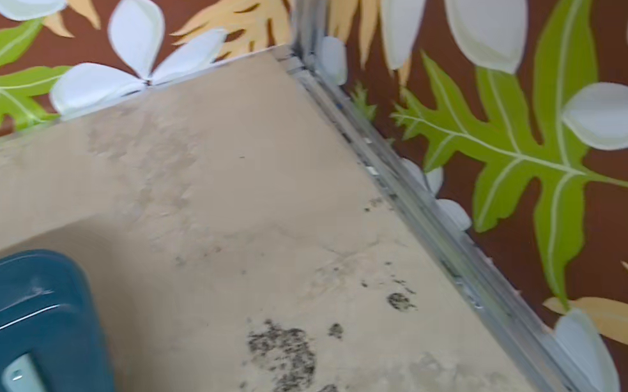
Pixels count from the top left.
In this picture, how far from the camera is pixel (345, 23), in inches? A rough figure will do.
Approximately 21 in.
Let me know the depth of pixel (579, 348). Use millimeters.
Approximately 405 mm.
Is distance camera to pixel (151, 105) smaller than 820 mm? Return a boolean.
True
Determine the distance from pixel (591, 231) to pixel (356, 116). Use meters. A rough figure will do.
Approximately 0.27 m.
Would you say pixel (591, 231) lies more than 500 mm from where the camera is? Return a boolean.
False
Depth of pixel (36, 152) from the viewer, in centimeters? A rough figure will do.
Approximately 43 cm.
